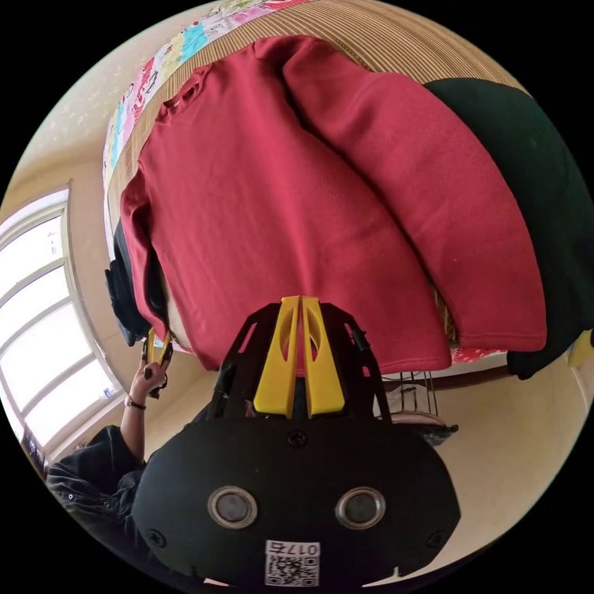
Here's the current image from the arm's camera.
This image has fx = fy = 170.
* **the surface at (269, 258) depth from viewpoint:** 21.4 cm
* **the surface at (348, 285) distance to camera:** 17.7 cm
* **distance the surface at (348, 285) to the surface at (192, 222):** 26.0 cm
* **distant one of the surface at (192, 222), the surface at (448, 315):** The surface at (192, 222)
